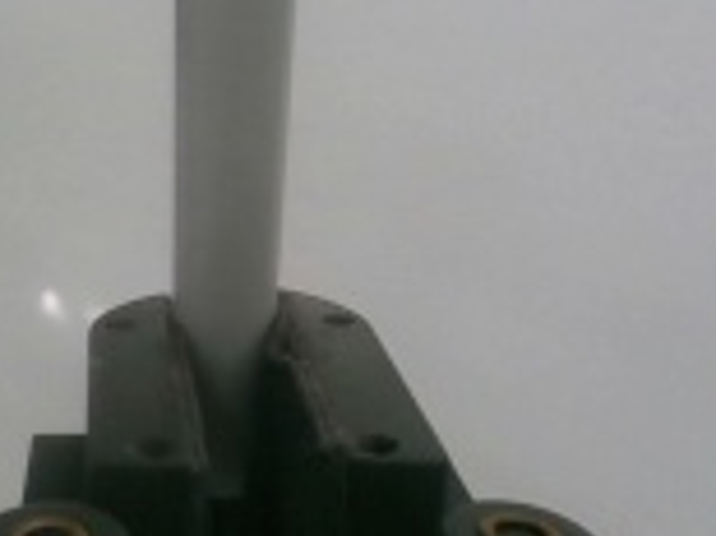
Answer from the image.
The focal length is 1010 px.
Prompt: From this vantage point, how far off is the surface at [177, 427]? Report lengths in centimeters. No need to be exact. Say it as you would aloud.
Response: Eight centimetres.

Prompt: From this vantage point, how far off is the marker at [242, 48]? Report lengths in centimeters. No need to be exact. Say it as you would aloud.
Response: Nine centimetres.

Prompt: From this vantage point, how far off is the surface at [473, 427]? Report lengths in centimeters. No need to be exact. Say it as you would aloud.
Response: Twenty-one centimetres.

Prompt: From this vantage point, how far off is the surface at [274, 16]? Report lengths in centimeters. No need to be exact. Say it as you would aloud.
Response: Nine centimetres.

Prompt: From this vantage point, how far off is the surface at [404, 131]? Report lengths in centimeters. No need to be exact. Say it as you would aloud.
Response: Twenty-four centimetres.

Prompt: From this vantage point, how far off is the surface at [16, 168]? Report lengths in centimeters. No need to be exact. Say it as you would aloud.
Response: Twenty-four centimetres.

